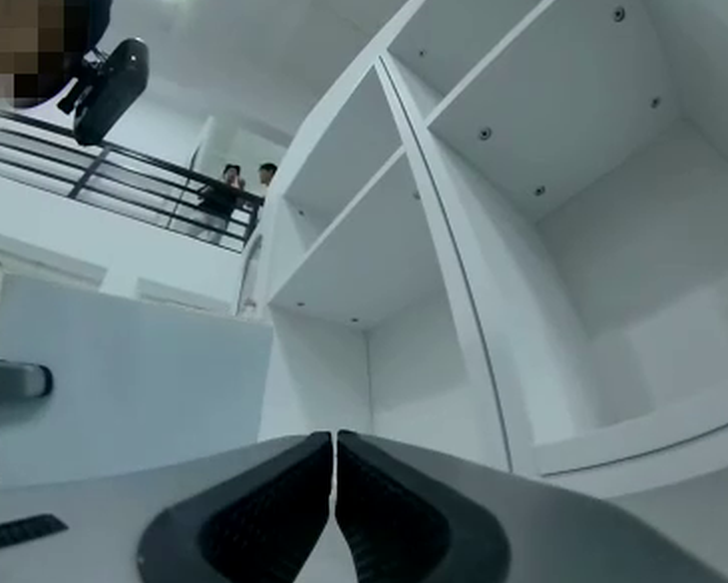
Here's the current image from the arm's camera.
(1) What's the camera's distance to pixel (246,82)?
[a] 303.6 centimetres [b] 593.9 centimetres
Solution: a
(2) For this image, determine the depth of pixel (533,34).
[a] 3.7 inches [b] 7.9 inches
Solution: b
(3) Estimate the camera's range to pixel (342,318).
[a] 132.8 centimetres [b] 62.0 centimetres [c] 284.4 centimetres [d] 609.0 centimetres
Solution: b
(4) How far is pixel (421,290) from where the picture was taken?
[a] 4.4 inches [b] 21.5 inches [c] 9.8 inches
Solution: b
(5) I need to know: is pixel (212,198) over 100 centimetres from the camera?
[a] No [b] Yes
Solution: b
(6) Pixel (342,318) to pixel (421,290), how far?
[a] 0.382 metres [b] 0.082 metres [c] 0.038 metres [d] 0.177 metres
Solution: d
